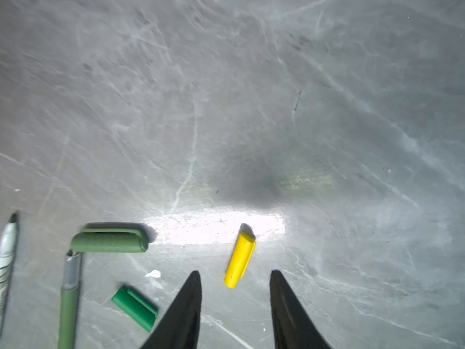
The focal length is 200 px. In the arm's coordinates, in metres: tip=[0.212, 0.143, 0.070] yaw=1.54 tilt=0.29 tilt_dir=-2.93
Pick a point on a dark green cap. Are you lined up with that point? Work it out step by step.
Dark green cap: pixel (110, 239)
Where the gripper would land: (242, 224)
Offset right in the image ~ -0.103 m
Offset up in the image ~ -0.010 m
Image right, in the arm's axes = (cos(yaw), sin(yaw)) = (cos(1.54), sin(1.54)) = (0.031, 1.000)
Image up, in the arm's axes = (-sin(yaw), cos(yaw)) = (-1.000, 0.031)
Move = offset right * image right + offset up * image up = -0.103 * (0.031, 1.000) + (-0.010) * (-1.000, 0.031) = (0.007, -0.103) m
Target = tip + move = (0.212, 0.143) + (0.007, -0.103) = (0.219, 0.040) m
Distance to move = sqrt(0.007**2 + (-0.103)**2) = 0.103 m
Lined up (within 0.02 m)? 0.103 >= 0.02, so no
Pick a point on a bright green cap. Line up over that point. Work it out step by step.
Bright green cap: pixel (134, 309)
Where the gripper would land: (242, 224)
Offset right in the image ~ -0.089 m
Offset up in the image ~ -0.069 m
Image right, in the arm's axes = (cos(yaw), sin(yaw)) = (cos(1.54), sin(1.54)) = (0.031, 1.000)
Image up, in the arm's axes = (-sin(yaw), cos(yaw)) = (-1.000, 0.031)
Move = offset right * image right + offset up * image up = -0.089 * (0.031, 1.000) + (-0.069) * (-1.000, 0.031) = (0.066, -0.091) m
Target = tip + move = (0.212, 0.143) + (0.066, -0.091) = (0.278, 0.052) m
Distance to move = sqrt(0.066**2 + (-0.091)**2) = 0.112 m
Lined up before moving (within 0.02 m)? 0.112 >= 0.02, so no
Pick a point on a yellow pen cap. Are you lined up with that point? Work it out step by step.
Yellow pen cap: pixel (240, 259)
Where the gripper would land: (242, 224)
Offset right in the image ~ 0.000 m
Offset up in the image ~ -0.022 m
Image right, in the arm's axes = (cos(yaw), sin(yaw)) = (cos(1.54), sin(1.54)) = (0.031, 1.000)
Image up, in the arm's axes = (-sin(yaw), cos(yaw)) = (-1.000, 0.031)
Move = offset right * image right + offset up * image up = 0.000 * (0.031, 1.000) + (-0.022) * (-1.000, 0.031) = (0.022, -0.001) m
Target = tip + move = (0.212, 0.143) + (0.022, -0.001) = (0.234, 0.142) m
Distance to move = sqrt(0.022**2 + (-0.001)**2) = 0.022 m
Lined up (within 0.02 m)? 0.022 >= 0.02, so no
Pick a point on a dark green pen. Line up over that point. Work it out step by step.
Dark green pen: pixel (68, 302)
Where the gripper would land: (242, 224)
Offset right in the image ~ -0.146 m
Offset up in the image ~ -0.066 m
Image right, in the arm's axes = (cos(yaw), sin(yaw)) = (cos(1.54), sin(1.54)) = (0.031, 1.000)
Image up, in the arm's axes = (-sin(yaw), cos(yaw)) = (-1.000, 0.031)
Move = offset right * image right + offset up * image up = -0.146 * (0.031, 1.000) + (-0.066) * (-1.000, 0.031) = (0.061, -0.148) m
Target = tip + move = (0.212, 0.143) + (0.061, -0.148) = (0.273, -0.005) m
Distance to move = sqrt(0.061**2 + (-0.148)**2) = 0.160 m
Lined up before moving (within 0.02 m)? 0.160 >= 0.02, so no
